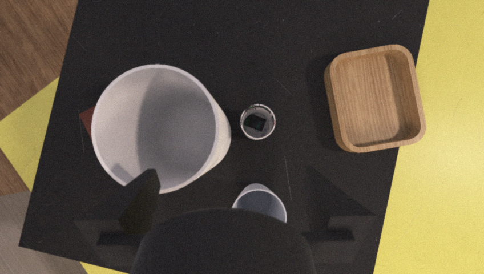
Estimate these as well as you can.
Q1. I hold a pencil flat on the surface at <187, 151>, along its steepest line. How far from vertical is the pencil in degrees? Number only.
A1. 90

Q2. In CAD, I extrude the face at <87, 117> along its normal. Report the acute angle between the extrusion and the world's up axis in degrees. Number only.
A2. 0

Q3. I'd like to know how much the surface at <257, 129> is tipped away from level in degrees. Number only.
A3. 0

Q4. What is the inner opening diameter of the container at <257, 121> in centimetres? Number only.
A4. 3.3

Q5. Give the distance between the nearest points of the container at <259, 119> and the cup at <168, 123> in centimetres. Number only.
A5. 1.4

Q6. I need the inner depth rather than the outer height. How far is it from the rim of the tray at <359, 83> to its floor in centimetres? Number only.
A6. 1.6

